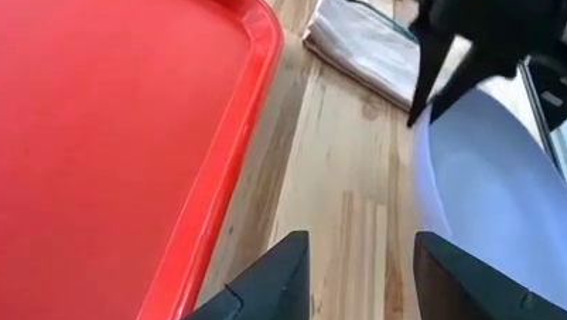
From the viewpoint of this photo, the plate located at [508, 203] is 38.7 cm away.
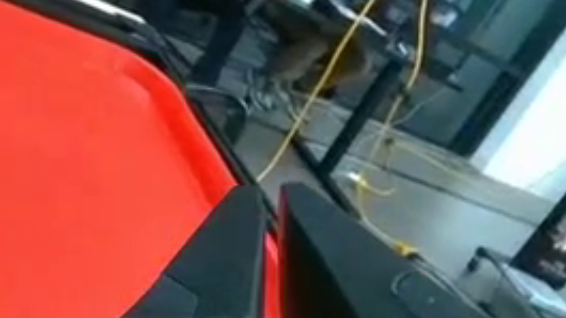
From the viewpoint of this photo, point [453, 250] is 385.6 cm away.
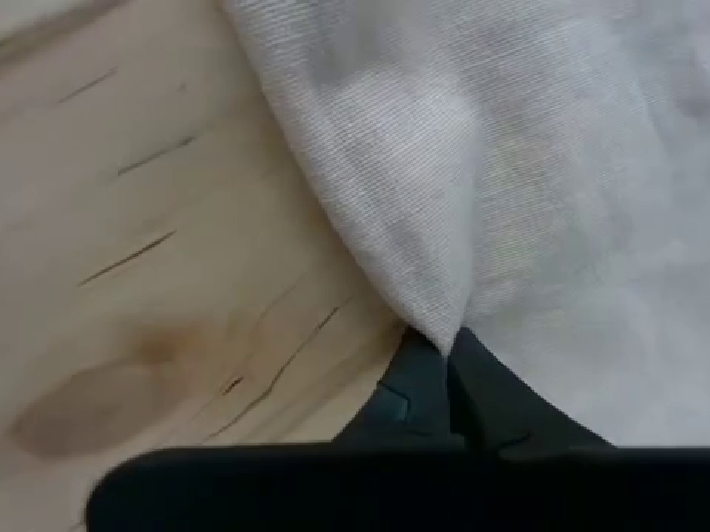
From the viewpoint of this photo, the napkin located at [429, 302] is 11.0 cm away.
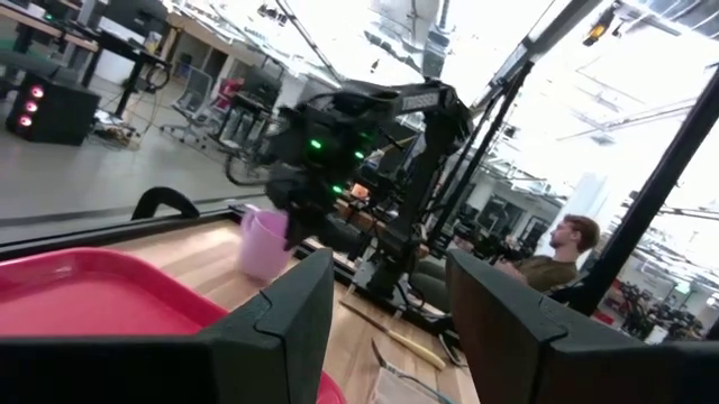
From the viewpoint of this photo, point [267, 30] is 521.4 cm away.
